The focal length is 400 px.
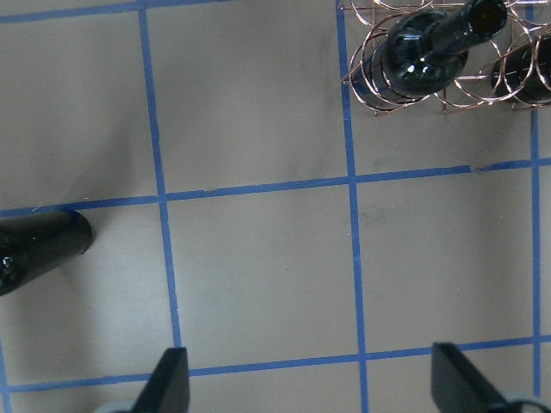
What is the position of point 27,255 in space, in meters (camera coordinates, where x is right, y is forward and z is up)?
(-0.238, 0.373, -0.048)

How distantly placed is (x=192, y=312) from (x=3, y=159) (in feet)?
1.014

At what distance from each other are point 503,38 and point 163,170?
1.490 ft

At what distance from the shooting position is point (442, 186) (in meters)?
0.510

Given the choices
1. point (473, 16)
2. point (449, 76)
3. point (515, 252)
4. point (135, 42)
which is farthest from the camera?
point (515, 252)

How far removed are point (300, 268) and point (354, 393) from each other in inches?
7.45

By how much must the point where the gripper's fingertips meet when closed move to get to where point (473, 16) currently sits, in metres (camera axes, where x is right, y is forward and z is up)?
(0.109, 0.087, 0.177)

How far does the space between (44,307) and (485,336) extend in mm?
587

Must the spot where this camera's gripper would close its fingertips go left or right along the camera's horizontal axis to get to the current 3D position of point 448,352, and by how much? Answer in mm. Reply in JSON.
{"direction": "right", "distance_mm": 46}

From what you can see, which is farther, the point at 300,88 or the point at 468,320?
the point at 468,320

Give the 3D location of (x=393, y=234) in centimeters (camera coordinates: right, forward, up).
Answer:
(14.6, 51.6, -4.0)

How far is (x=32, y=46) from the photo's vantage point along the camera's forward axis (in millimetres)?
487

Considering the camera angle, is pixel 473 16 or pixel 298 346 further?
pixel 298 346

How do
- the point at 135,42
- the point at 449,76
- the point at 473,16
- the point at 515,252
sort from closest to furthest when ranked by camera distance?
the point at 473,16
the point at 449,76
the point at 135,42
the point at 515,252

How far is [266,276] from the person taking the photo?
20.45 inches

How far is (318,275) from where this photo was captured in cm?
52.0

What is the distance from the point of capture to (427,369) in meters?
0.536

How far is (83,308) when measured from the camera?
0.521 meters

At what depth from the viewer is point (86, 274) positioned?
0.517m

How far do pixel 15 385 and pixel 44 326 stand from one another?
9.5cm

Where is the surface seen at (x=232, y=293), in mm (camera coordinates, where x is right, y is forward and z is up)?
(-64, 521, -118)

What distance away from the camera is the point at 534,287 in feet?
1.725

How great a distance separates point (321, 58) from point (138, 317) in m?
0.409

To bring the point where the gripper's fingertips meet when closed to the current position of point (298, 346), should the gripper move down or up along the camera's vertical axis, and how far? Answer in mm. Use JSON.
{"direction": "down", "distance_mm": 130}

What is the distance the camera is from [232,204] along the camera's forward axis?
1.671 ft

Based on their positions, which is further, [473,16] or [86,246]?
[86,246]

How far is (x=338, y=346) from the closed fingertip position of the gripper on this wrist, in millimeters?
398
